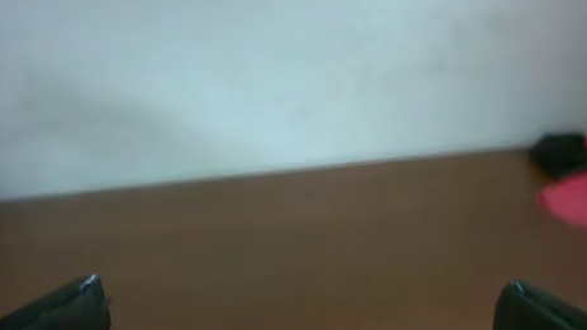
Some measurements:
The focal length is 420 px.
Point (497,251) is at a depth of 0.423 m.
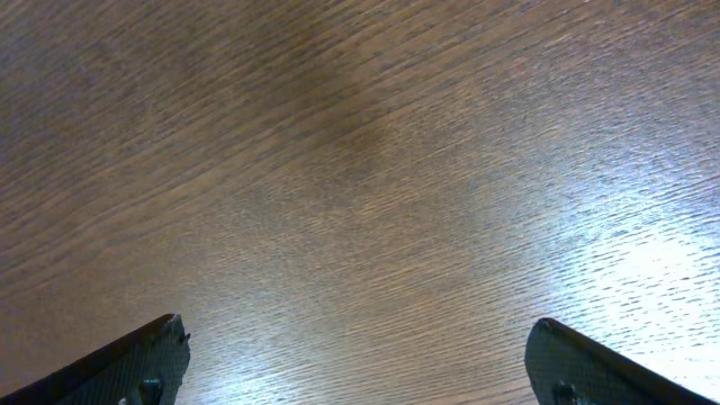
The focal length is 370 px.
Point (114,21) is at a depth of 0.150 m.
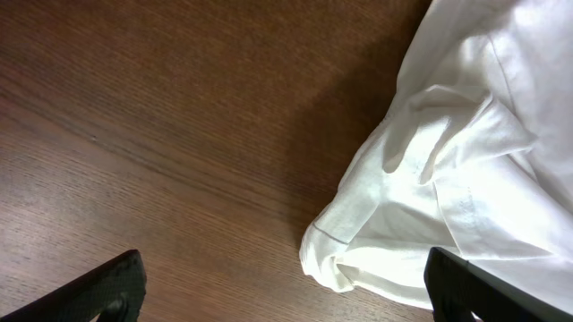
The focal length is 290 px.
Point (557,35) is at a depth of 0.164 m.
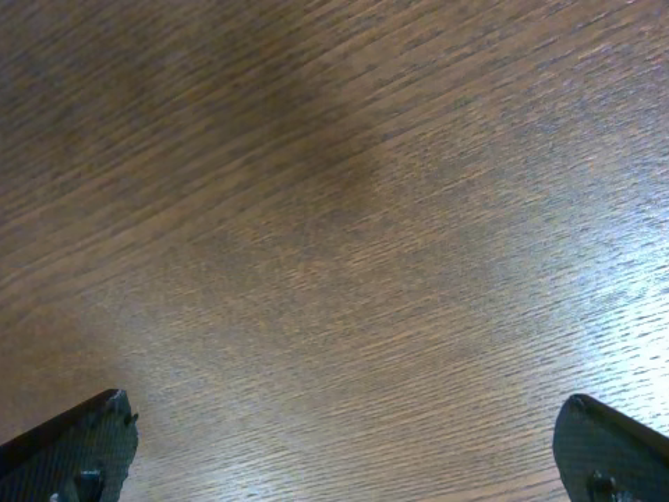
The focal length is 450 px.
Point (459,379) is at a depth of 0.170 m.
